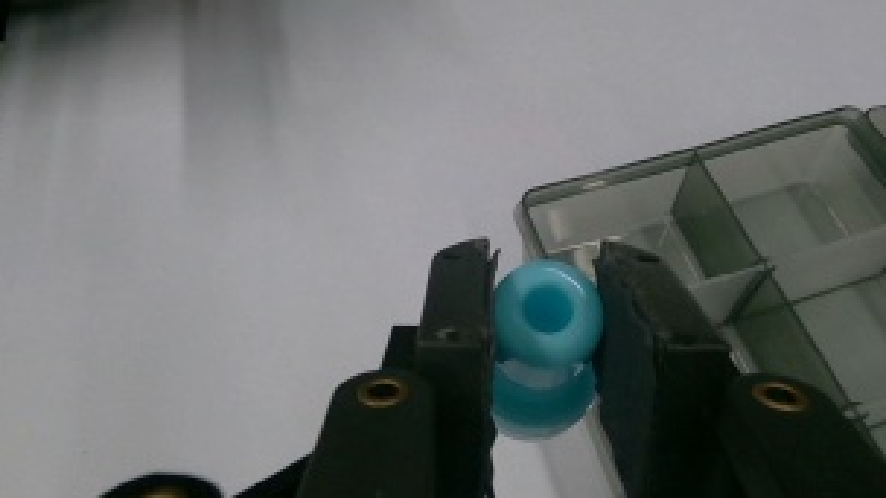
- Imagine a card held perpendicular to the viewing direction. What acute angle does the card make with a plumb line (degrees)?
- Around 58 degrees.
